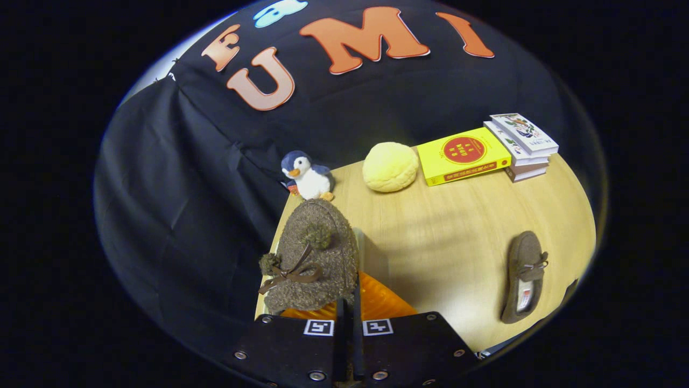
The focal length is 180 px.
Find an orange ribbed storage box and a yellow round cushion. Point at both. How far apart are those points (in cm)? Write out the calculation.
Orange ribbed storage box: at (385, 304), depth ≈ 8.8 cm
Yellow round cushion: at (391, 166), depth ≈ 44.0 cm
Gap across the image ≈ 19.6 cm
Depth gap = 44.0 - 8.8 = 35.2 cm
Total distance = √(gap across the image² + depth gap²) = √(19.6² + 35.2²) = 40.3 cm
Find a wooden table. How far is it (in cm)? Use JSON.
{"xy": [452, 231], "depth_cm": 35.4}
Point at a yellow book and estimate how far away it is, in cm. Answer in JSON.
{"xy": [463, 155], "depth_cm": 40.6}
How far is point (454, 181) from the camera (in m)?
0.43
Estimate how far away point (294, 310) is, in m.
0.08
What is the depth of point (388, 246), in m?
0.41
